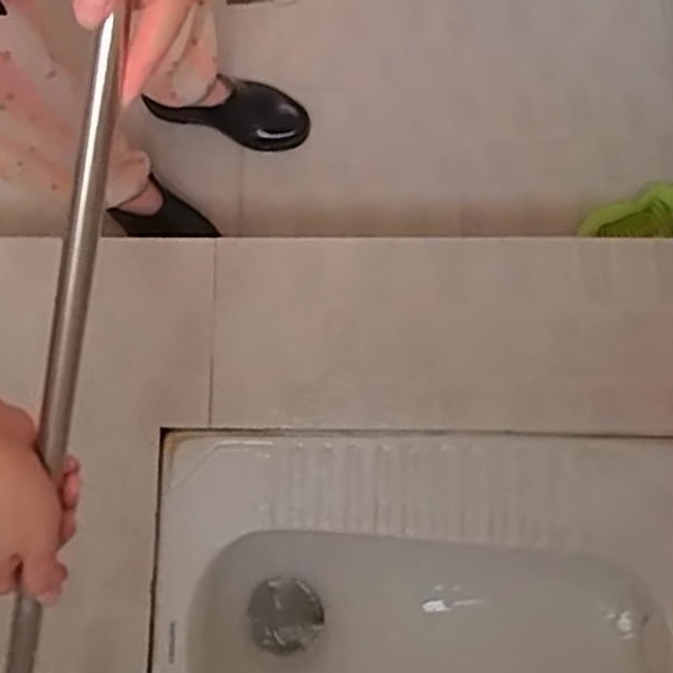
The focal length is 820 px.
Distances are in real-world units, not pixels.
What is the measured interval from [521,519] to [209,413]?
32.6cm

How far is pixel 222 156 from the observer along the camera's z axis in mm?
1109

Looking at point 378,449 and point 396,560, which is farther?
point 396,560

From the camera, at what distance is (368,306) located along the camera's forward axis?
871mm

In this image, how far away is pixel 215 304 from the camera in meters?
0.852

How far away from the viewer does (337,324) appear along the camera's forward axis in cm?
86.5

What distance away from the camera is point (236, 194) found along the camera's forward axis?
109.7 cm

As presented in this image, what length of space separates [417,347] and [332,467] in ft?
0.503

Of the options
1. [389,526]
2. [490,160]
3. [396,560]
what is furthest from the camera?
[490,160]

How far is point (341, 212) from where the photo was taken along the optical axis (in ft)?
3.644

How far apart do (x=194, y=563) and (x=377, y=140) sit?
2.078 ft

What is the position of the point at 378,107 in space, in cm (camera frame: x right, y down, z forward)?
(5.8, -33.2, 116.4)

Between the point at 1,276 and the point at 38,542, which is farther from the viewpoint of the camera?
the point at 1,276

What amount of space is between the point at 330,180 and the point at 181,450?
1.552 ft

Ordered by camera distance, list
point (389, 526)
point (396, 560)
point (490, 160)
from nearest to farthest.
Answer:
point (389, 526) < point (396, 560) < point (490, 160)

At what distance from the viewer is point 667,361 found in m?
0.845

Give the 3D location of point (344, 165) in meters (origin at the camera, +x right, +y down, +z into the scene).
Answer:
(0.010, -0.241, 1.136)

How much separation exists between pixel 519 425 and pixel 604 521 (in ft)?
0.391

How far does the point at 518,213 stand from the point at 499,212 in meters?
0.026

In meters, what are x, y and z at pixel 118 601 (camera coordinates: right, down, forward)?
(-0.211, 0.253, 0.789)

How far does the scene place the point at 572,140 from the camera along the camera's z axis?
114.5 cm

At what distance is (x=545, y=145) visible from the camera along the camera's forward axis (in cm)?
114.8
